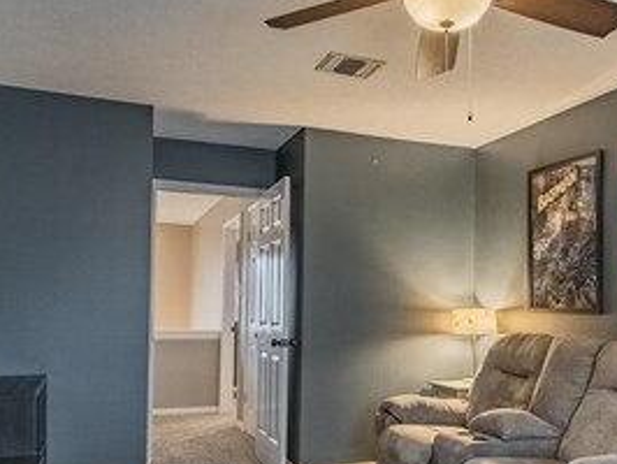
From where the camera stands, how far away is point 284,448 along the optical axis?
14.9 feet

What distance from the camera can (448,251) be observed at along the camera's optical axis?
5112mm

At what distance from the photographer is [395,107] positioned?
428cm

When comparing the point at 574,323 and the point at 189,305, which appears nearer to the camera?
the point at 574,323

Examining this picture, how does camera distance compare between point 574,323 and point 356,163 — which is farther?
point 356,163

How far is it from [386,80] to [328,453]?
2569mm

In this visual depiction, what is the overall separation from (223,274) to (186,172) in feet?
8.66

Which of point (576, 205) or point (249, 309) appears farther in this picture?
point (249, 309)

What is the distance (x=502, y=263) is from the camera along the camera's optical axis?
4.81 meters

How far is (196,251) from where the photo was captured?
9339 millimetres

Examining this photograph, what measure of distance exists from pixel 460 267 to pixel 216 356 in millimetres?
3591

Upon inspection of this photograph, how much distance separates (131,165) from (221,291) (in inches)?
154

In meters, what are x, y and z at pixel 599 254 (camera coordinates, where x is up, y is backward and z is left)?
(-0.13, -3.78, -1.72)

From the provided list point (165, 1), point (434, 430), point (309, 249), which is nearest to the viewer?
point (165, 1)

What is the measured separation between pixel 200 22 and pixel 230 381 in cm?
520

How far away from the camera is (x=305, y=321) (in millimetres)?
4723

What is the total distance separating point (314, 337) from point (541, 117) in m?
2.15

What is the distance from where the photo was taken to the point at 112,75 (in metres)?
3.89

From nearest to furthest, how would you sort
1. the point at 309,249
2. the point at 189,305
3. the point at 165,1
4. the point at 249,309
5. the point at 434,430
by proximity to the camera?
1. the point at 165,1
2. the point at 434,430
3. the point at 309,249
4. the point at 249,309
5. the point at 189,305

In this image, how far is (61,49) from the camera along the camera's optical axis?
3.54 meters

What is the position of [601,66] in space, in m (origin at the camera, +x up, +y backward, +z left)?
(0.86, -3.41, -1.53)

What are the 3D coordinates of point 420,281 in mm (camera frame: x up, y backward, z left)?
(-385, -5019, -868)

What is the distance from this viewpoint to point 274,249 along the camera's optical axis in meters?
5.04
